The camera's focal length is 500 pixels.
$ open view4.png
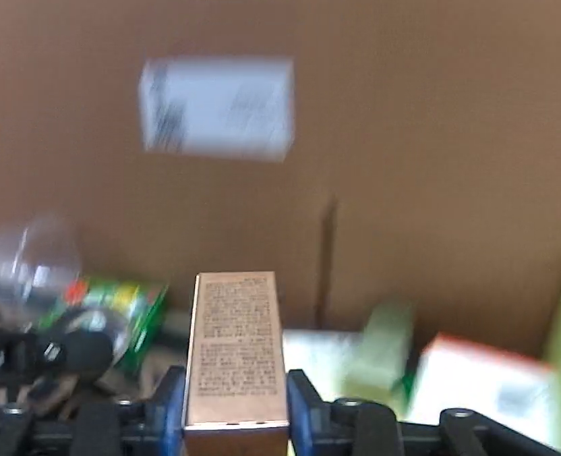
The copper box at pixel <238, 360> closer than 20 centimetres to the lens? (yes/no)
Yes
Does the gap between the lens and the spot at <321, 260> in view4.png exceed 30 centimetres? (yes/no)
No
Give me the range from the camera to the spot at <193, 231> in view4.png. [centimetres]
27.2 centimetres
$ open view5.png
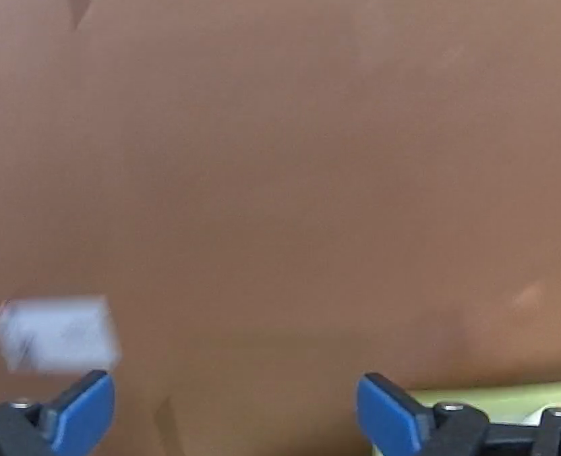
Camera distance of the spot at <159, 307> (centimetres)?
26.6 centimetres
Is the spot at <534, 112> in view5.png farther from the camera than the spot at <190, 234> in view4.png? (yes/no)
No
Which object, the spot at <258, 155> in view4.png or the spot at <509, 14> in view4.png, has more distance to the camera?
The spot at <258, 155> in view4.png
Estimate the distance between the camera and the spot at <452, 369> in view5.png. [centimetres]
25.4 centimetres
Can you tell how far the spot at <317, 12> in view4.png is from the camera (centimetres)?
19.8 centimetres
